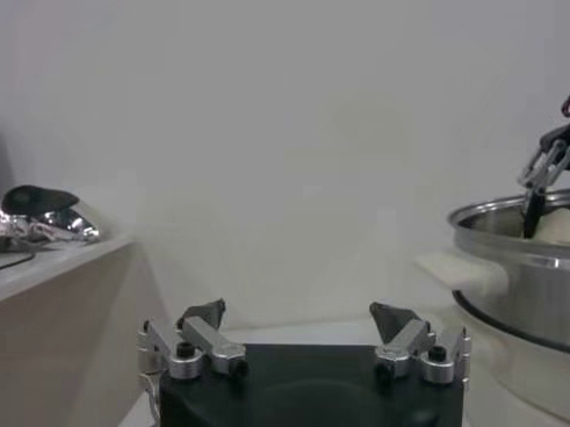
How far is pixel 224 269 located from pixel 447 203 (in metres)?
0.398

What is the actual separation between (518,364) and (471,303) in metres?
0.052

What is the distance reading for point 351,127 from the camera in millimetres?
629

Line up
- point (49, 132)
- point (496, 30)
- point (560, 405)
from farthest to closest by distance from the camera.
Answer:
point (49, 132)
point (496, 30)
point (560, 405)

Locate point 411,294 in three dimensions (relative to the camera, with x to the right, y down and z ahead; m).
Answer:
(0.218, 0.139, 0.656)

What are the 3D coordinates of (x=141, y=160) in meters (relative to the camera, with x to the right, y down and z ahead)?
(-0.254, -0.093, 0.674)

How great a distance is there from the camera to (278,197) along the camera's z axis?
0.657 m

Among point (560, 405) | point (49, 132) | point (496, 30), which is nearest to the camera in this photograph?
point (560, 405)

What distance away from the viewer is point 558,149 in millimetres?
361

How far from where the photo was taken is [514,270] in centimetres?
25.9

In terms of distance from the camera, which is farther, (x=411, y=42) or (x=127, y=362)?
(x=127, y=362)

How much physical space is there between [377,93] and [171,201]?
0.397 metres

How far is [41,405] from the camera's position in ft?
2.501

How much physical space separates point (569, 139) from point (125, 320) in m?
0.726

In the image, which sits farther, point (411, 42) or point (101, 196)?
point (101, 196)

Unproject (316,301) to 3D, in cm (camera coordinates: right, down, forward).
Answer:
(5.5, 15.4, 67.3)

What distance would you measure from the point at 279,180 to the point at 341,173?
0.349 feet

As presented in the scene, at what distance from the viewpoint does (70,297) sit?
72.3cm

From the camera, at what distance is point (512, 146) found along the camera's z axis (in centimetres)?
61.1

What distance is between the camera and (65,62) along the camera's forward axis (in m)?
0.668

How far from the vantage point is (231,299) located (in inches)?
27.13

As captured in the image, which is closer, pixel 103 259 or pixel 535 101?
pixel 535 101

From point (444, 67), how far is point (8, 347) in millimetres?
956
